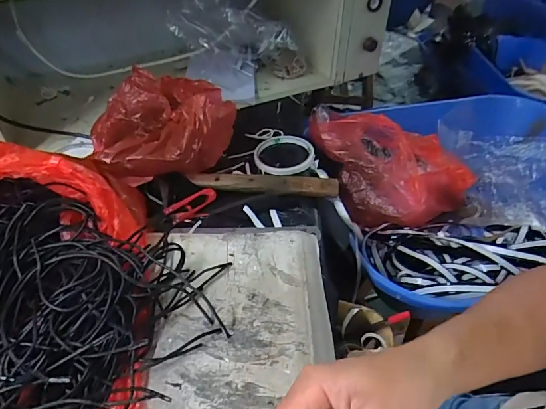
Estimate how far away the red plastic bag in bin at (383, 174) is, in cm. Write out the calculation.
Edge pixels: (327, 155), (475, 175)
Physical size: about 28.5 cm
Apparent size = sqrt((475 - 327)^2 + (175 - 155)^2) = 149 px
Focal length: about 390 px
Depth = focal length * physical size / apparent size = 390 * 28.5 / 149 = 74.6 cm
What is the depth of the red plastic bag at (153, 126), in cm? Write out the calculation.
Edge pixels: (90, 131), (233, 131)
Physical size: about 19.6 cm
Apparent size = 233 - 90 = 143 px
Depth = focal length * physical size / apparent size = 390 * 19.6 / 143 = 53.5 cm
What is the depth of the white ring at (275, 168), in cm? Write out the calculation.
Edge pixels: (253, 155), (315, 155)
Physical size: about 9.0 cm
Apparent size = 315 - 253 = 62 px
Depth = focal length * physical size / apparent size = 390 * 9.0 / 62 = 56.6 cm
